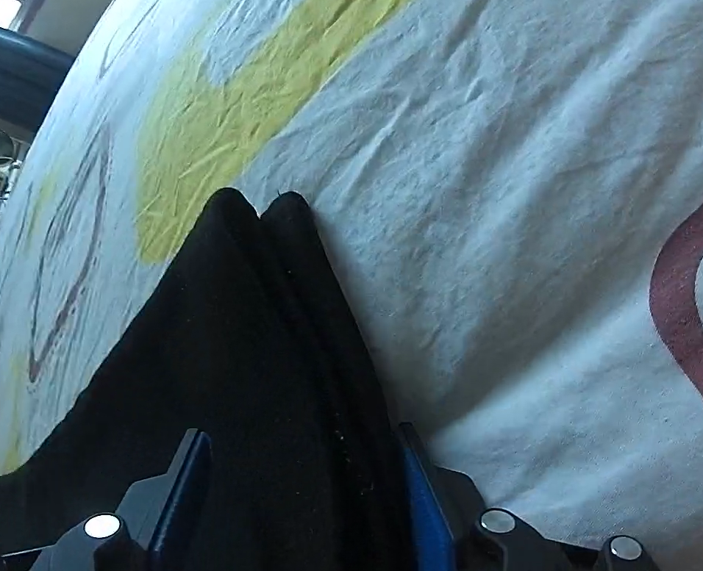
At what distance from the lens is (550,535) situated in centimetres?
7.4

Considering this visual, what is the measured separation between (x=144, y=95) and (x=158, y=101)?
52 mm

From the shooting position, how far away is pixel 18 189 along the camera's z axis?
3.434 ft

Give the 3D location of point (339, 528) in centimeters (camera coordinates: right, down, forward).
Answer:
(-0.2, 5.9, 9.9)

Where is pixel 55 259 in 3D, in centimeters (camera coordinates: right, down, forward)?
(-29.3, -3.2, 38.2)

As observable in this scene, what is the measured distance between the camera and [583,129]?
0.308 ft

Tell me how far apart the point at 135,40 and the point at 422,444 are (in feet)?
1.939

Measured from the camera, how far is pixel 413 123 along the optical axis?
0.418ft

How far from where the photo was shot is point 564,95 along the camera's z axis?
9.9 centimetres

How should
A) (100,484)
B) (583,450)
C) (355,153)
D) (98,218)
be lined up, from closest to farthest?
(583,450) < (355,153) < (100,484) < (98,218)

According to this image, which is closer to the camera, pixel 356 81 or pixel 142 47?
pixel 356 81

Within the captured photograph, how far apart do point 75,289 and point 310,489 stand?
28.2 centimetres

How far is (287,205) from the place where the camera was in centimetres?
14.7

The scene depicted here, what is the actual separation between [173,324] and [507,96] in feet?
0.467

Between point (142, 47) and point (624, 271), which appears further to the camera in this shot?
point (142, 47)

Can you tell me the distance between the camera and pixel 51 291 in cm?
35.9

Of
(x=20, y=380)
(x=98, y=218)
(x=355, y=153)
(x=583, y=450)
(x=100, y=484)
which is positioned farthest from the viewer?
(x=20, y=380)

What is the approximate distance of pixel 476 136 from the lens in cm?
11.3

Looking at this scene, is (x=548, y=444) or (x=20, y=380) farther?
(x=20, y=380)

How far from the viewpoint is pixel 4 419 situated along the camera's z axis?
0.424m

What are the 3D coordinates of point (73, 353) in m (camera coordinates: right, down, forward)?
(-0.191, 0.044, 0.267)

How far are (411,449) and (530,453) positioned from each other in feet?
0.087

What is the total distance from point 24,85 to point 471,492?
10.394 feet
